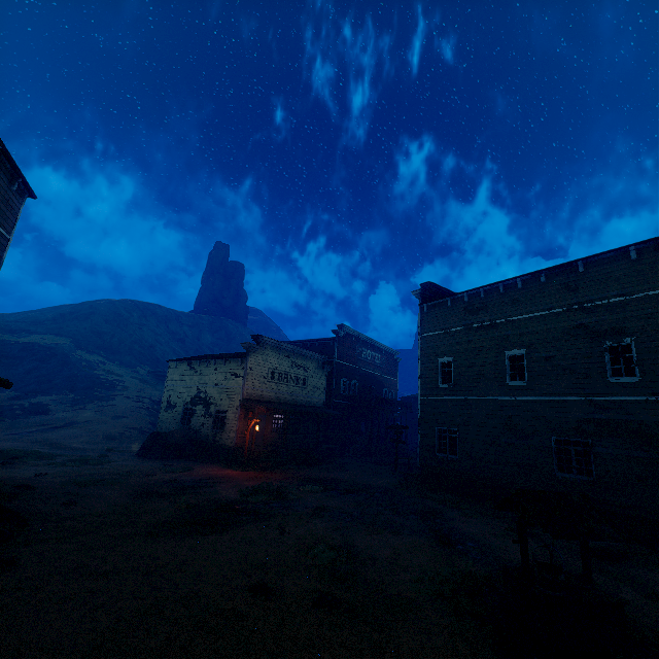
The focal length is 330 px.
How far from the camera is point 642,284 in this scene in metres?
13.0

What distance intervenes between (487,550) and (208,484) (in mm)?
11768

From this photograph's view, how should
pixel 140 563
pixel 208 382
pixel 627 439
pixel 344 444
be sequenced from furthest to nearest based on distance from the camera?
pixel 344 444 → pixel 208 382 → pixel 627 439 → pixel 140 563

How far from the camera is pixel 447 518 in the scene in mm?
12875

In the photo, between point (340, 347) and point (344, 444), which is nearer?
point (344, 444)

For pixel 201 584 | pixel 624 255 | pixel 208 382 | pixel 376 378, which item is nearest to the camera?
pixel 201 584

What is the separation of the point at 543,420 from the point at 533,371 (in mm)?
2253

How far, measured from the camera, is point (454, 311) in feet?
65.0

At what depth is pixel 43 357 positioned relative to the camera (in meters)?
43.4

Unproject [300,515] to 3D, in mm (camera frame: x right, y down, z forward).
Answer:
(-1020, 6460, 11453)

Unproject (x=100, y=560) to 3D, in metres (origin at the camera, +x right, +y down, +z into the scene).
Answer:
(-5.05, 5.09, 7.26)

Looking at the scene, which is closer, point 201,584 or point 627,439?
point 201,584

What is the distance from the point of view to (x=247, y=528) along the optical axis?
32.3 feet

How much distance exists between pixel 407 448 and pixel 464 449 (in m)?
23.5

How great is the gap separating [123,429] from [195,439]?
11344 millimetres

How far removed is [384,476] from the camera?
70.5 ft

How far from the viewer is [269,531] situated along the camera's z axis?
973cm

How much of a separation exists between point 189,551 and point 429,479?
1457 cm

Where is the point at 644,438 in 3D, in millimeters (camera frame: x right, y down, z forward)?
(11508, 3974, 12055)

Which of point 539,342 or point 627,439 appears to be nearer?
point 627,439

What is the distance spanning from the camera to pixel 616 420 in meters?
12.8

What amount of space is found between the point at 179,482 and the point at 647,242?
22.4 metres

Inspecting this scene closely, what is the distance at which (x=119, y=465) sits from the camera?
59.4 feet
